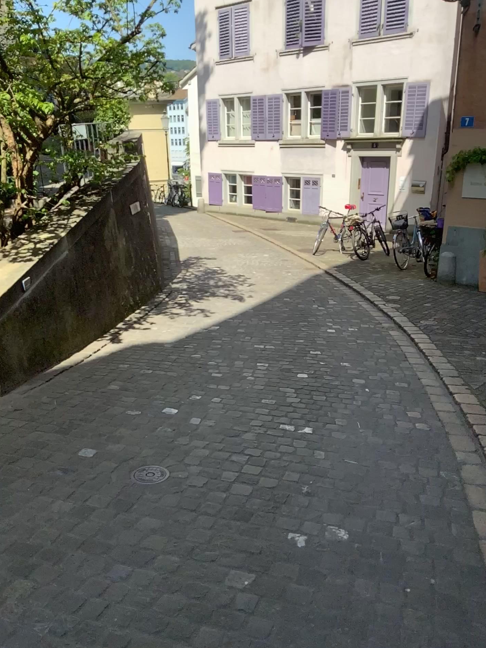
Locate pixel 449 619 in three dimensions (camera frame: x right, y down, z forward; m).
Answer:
(0.69, 0.99, 1.84)

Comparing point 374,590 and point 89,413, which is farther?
point 89,413

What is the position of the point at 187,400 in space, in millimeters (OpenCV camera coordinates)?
(-384, 530, 3759)

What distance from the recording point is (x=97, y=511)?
2.39 meters

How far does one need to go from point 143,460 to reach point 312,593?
4.04 feet

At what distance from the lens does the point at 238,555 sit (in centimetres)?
214

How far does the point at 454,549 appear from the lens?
2.22m

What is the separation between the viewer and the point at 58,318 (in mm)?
4489

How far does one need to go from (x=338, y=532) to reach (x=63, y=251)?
3290 millimetres

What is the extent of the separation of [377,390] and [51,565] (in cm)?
275

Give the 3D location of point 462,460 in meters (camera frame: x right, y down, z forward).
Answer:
(1.22, 0.76, 3.04)

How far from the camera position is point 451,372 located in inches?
181

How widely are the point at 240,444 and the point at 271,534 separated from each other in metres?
0.87

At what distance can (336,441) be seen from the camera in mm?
3218

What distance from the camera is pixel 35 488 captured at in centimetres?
255

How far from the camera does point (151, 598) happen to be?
6.19 ft

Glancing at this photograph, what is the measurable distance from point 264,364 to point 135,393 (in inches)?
48.2

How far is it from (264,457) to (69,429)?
1163 millimetres

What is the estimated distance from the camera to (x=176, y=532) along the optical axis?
227 centimetres
